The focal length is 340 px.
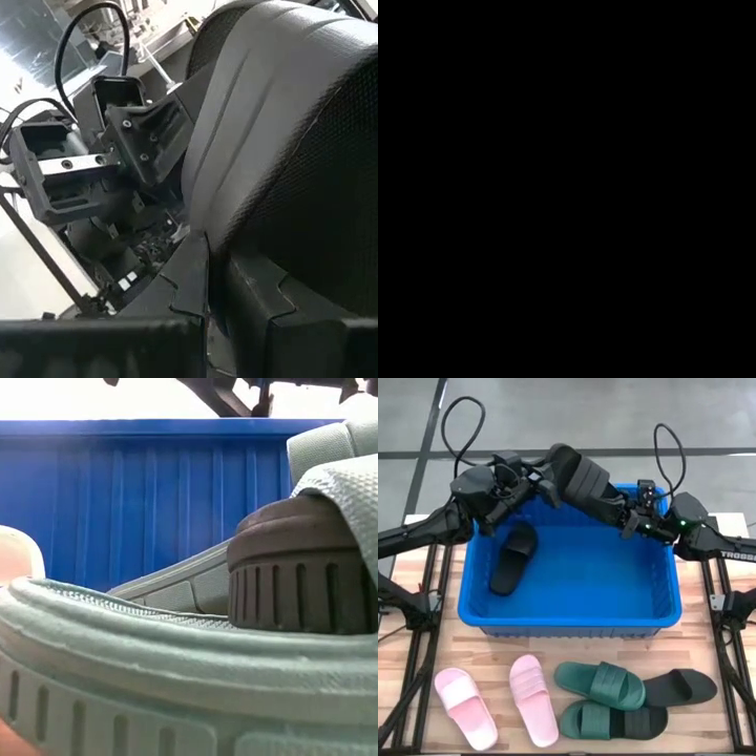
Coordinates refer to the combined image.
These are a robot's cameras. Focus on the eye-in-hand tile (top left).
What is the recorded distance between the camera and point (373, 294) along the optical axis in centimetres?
13.1

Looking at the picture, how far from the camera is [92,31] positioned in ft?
10.389

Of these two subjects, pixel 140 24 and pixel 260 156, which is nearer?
pixel 260 156

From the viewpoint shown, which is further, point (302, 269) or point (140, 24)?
point (140, 24)

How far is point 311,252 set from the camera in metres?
0.144

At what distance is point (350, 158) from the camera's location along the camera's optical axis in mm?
135

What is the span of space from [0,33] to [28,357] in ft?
7.338

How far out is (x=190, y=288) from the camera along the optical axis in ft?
0.228

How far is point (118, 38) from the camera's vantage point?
340.7 centimetres

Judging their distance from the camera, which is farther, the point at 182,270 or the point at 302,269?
the point at 302,269

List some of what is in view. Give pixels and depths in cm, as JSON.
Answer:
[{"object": "textured strap", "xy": [358, 169], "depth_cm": 13.5}]

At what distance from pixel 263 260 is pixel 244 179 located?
2.5 cm

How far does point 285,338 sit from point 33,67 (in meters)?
2.640

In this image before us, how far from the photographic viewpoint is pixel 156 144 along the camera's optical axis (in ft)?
0.690

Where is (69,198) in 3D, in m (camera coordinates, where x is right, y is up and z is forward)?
(-0.066, -0.005, 0.190)

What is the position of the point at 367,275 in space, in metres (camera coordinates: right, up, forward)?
(0.070, -0.034, 0.132)

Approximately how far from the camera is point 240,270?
0.078 metres

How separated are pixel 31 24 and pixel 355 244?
7.549ft
